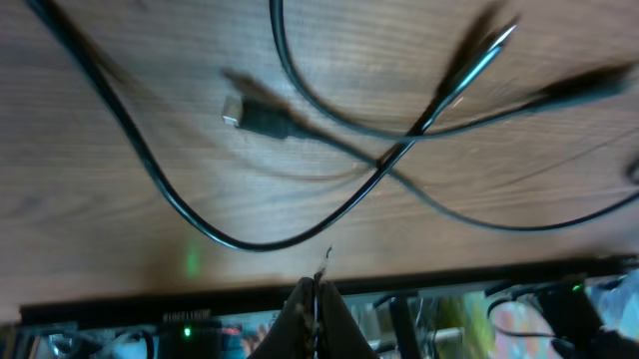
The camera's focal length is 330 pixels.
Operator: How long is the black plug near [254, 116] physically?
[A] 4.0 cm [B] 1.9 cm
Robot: A
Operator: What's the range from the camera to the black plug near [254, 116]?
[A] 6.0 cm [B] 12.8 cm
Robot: B
